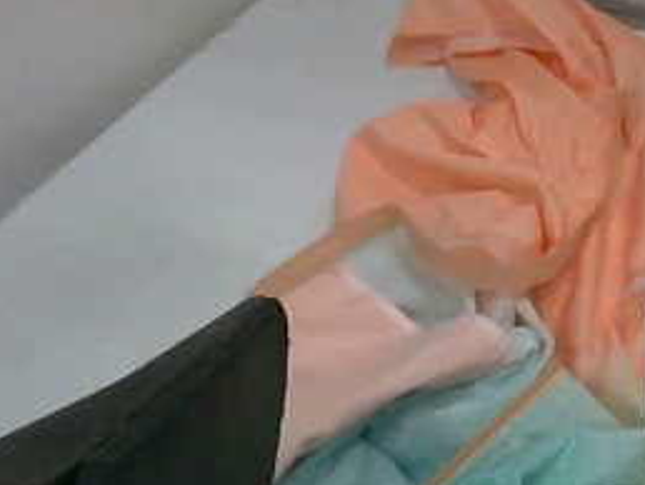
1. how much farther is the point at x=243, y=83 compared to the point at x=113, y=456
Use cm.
81.5 cm
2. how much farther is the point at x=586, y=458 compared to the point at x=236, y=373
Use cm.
32.7 cm
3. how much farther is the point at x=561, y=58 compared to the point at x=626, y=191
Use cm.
10.7 cm
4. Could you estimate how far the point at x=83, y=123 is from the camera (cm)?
95.1 cm
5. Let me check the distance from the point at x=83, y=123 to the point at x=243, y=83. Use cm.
15.6 cm
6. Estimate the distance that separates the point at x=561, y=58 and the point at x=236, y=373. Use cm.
64.5 cm
